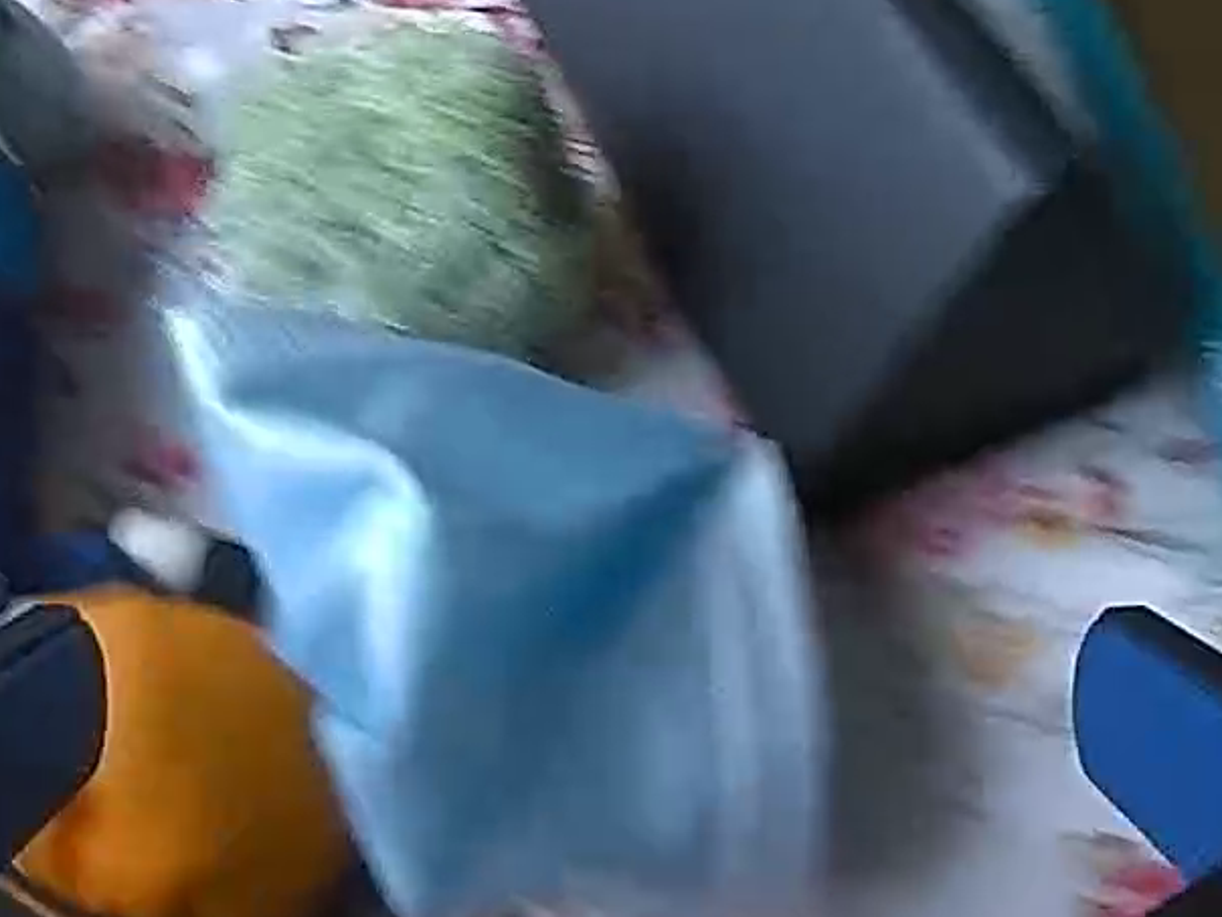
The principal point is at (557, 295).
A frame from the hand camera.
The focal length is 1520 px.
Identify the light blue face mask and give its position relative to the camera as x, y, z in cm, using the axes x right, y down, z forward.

-0.6, 3.6, 16.6

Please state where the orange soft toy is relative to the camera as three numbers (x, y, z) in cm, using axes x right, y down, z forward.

-4.9, 6.2, 16.7

